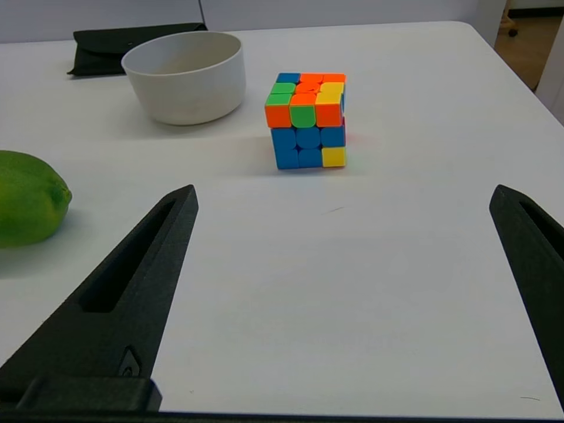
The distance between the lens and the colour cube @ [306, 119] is 0.284 metres.
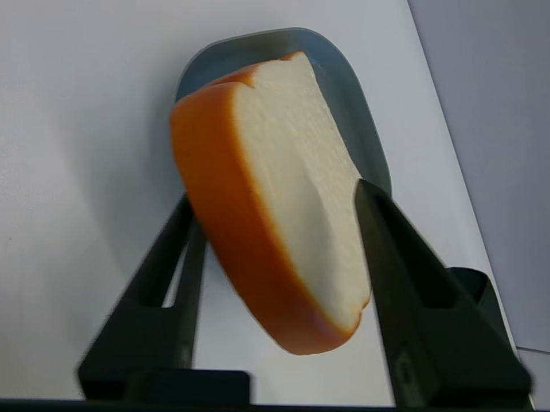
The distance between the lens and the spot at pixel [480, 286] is 0.292 metres.
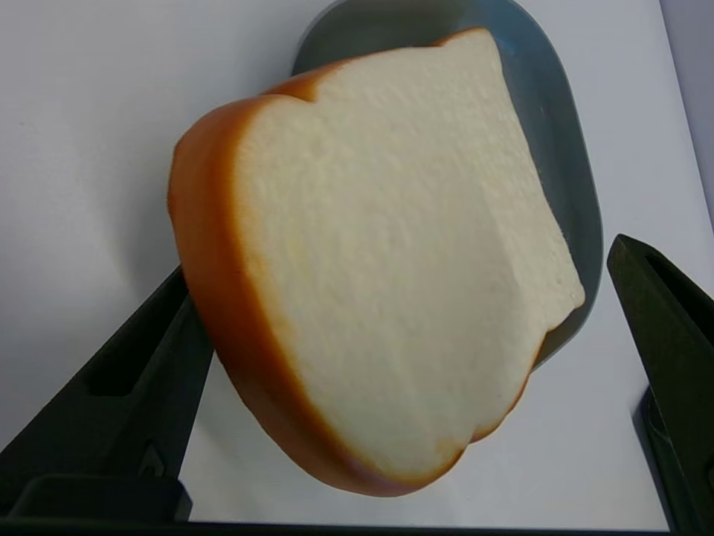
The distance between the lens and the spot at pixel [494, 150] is 0.149 metres.
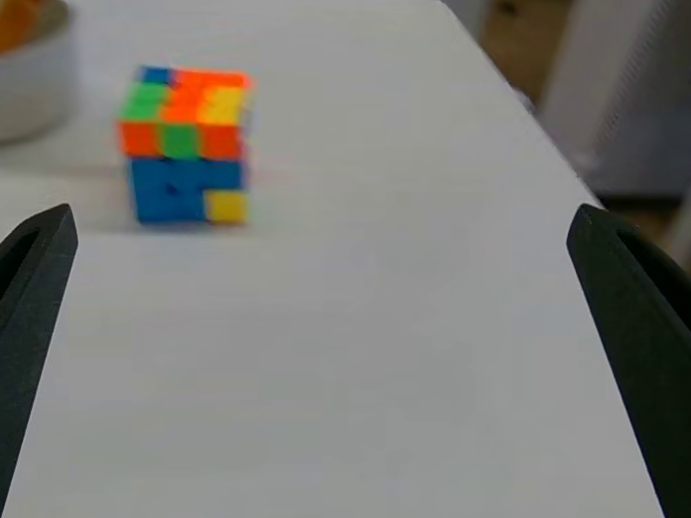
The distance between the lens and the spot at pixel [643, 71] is 1.684 metres.
